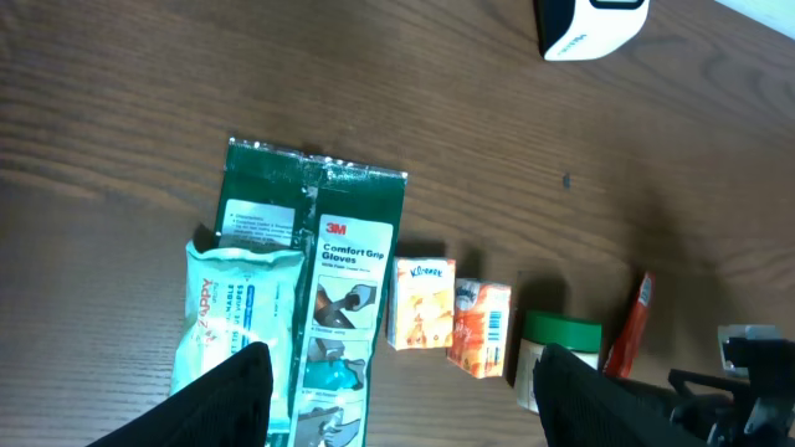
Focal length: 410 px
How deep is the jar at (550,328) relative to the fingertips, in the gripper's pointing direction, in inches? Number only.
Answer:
7.9
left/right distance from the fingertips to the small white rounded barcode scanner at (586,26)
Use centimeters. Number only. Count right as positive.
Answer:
+16.6
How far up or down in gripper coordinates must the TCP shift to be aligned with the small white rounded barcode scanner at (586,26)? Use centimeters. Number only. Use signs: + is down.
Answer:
-7.3
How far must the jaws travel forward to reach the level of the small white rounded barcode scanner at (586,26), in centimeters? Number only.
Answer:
32.9
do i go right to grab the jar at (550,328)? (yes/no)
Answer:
yes
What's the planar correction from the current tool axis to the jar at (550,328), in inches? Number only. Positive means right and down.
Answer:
[+5.1, +6.3]
